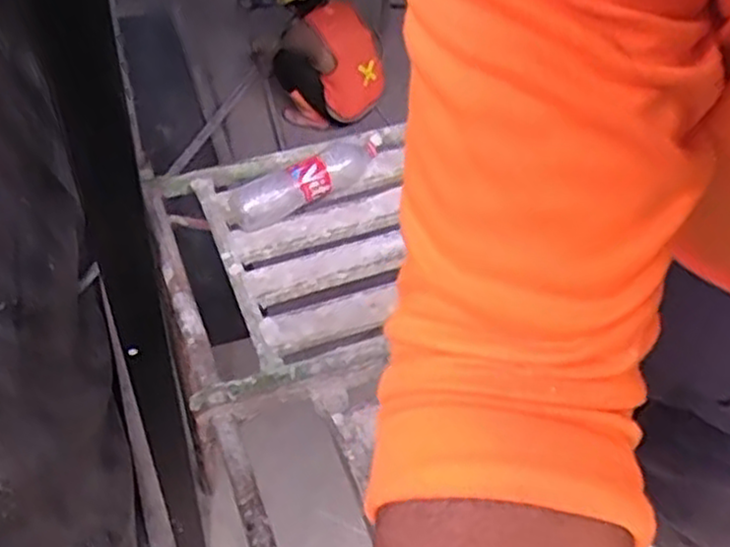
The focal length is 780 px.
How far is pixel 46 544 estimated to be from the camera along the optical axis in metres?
1.468

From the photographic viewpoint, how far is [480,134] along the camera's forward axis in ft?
0.804

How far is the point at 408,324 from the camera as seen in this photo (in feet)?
0.990

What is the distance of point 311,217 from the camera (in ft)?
4.878

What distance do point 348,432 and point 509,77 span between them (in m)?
1.068

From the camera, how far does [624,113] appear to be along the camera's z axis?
22.9 cm

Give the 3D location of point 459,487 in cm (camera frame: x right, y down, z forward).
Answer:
(3.1, 7.1, 26.1)

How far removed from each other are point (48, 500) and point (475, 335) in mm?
1549

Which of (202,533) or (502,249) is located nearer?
(502,249)

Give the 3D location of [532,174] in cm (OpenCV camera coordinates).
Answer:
(5.1, -3.0, 24.1)

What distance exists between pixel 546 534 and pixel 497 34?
0.515 feet

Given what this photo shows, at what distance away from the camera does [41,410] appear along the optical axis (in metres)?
1.857

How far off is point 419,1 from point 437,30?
12 millimetres

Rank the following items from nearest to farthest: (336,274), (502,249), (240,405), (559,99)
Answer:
(559,99) < (502,249) < (240,405) < (336,274)

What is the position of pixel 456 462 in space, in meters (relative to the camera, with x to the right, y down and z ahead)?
(0.031, 0.064, 0.266)

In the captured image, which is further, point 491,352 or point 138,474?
point 138,474

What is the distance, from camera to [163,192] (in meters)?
1.519

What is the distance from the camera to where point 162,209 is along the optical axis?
151.9cm

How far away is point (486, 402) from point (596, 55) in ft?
0.398

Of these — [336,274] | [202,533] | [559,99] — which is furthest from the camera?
[202,533]

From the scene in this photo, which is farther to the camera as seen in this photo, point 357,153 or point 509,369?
point 357,153

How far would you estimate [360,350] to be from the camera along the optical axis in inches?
52.90

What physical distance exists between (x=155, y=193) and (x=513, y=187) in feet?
4.423
